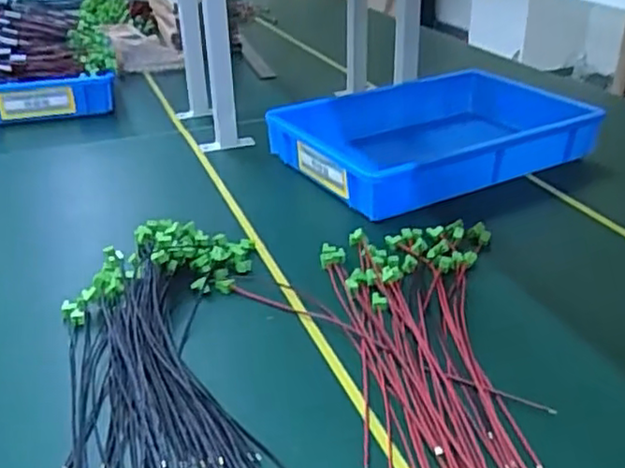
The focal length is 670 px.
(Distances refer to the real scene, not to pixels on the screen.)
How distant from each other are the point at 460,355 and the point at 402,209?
11.57 inches

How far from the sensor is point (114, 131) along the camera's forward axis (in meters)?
1.059

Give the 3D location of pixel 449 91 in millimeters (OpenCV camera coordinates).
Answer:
(230, -240, 1118)

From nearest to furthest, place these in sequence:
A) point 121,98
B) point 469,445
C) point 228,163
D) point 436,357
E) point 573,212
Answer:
point 469,445, point 436,357, point 573,212, point 228,163, point 121,98

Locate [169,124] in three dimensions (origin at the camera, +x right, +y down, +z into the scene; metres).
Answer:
(-0.235, -0.180, 1.097)

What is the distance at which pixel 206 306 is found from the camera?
2.264ft

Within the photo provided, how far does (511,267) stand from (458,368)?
19.7 cm

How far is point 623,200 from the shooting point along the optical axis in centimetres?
93.7

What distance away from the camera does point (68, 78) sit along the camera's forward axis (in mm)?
1084

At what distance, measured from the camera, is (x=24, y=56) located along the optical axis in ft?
3.495

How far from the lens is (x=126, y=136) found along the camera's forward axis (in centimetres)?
104.1

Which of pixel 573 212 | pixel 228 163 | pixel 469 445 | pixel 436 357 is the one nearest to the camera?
pixel 469 445

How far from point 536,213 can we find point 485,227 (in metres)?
0.098

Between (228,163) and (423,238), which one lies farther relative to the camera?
(228,163)

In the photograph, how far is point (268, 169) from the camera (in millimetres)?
1003

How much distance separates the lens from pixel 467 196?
904 mm

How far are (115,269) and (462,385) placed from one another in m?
0.365

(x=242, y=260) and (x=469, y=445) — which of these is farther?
(x=242, y=260)

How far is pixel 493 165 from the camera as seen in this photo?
894 mm

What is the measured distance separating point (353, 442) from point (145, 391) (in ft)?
0.587

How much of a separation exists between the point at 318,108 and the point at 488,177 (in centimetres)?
27.6

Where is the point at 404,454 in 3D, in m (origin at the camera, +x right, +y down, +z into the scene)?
(0.071, 0.170, 0.513)

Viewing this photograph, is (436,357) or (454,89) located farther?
(454,89)
